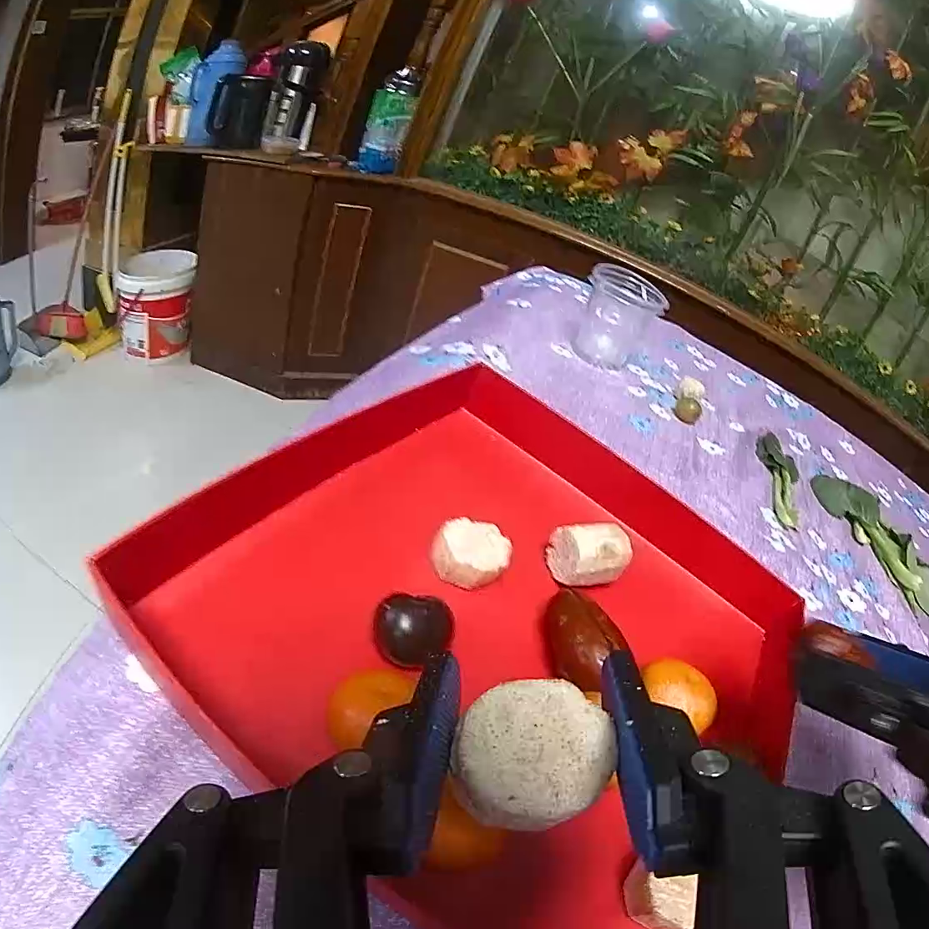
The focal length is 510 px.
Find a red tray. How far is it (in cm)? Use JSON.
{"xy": [243, 596], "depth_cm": 16.7}
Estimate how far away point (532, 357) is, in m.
0.430
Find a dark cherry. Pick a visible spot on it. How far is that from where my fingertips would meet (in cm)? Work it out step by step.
Where the fingertips would meet: pixel (530, 664), depth ≈ 13.1 cm
Dark cherry: pixel (415, 626), depth ≈ 16.9 cm
Forward = object depth − fingertip depth = 16.9 − 13.1 = 3.8 cm
Right of the fingertips ≈ -3.9 cm
Down from the fingertips ≈ -0.2 cm
Straight-line distance = √(forward² + right² + down²) = √(3.8² + (-3.9)² + (-0.2)²) = 5.4 cm
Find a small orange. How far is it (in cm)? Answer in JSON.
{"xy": [674, 683], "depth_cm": 18.7}
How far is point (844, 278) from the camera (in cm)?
112.2
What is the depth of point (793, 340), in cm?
121.7
